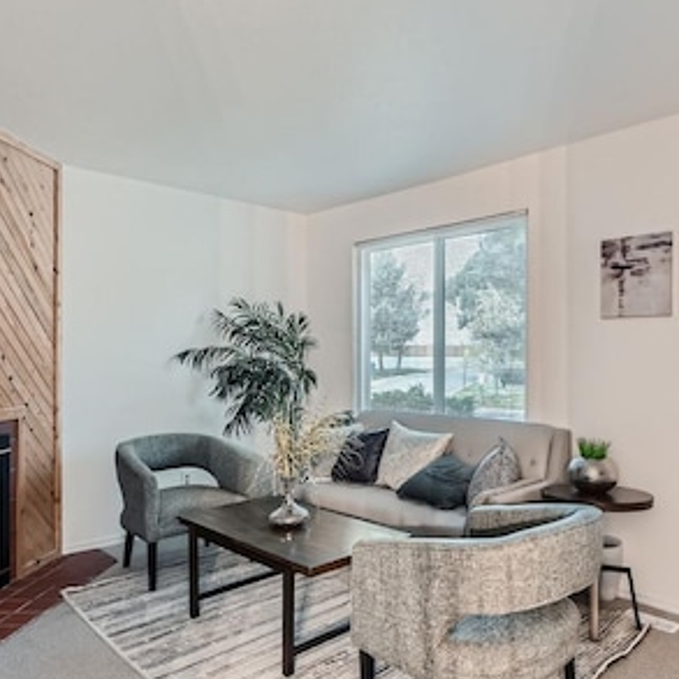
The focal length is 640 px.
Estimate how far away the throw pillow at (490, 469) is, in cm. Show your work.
Opposite edges: (515, 451), (467, 506)
Real size ≈ 38.3 cm
Apparent size = √((515 - 467)² + (506 - 451)²) = 73 px
Distance = focal length × real size / apparent size = 640 × 38.3 / 73 = 335.8 cm
